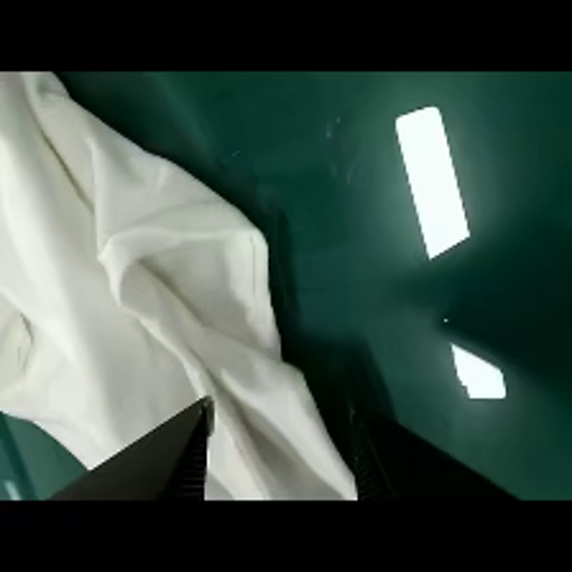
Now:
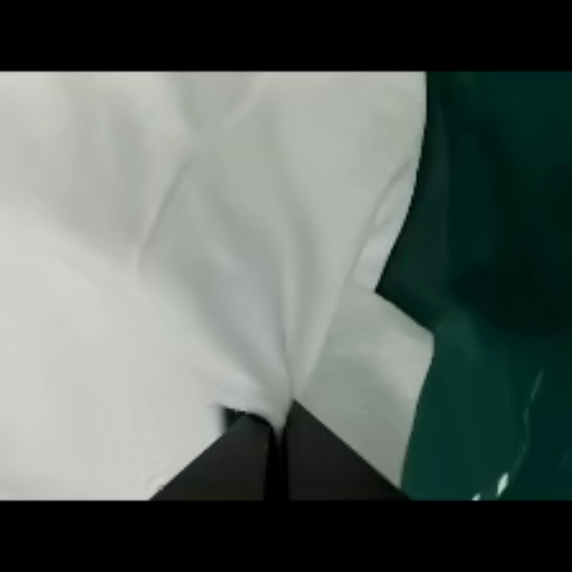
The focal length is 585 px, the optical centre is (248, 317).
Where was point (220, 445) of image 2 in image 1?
on the gripper
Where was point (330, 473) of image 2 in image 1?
on the gripper
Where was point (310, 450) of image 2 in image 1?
on the gripper
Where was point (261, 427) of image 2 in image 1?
on the gripper
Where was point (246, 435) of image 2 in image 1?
on the gripper
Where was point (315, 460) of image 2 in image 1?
on the gripper
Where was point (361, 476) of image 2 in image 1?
on the gripper
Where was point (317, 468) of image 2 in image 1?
on the gripper
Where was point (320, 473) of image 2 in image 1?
on the gripper
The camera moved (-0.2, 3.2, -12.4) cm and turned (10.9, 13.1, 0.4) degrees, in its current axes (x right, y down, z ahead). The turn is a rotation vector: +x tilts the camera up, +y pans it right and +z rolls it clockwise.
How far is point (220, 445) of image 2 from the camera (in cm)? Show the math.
Match in image 1: it moves with the camera, so can't triangulate
Depth by eye ≈ 13.1 cm
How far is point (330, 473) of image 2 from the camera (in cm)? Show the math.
Match in image 1: it moves with the camera, so can't triangulate
Depth by eye ≈ 11.4 cm
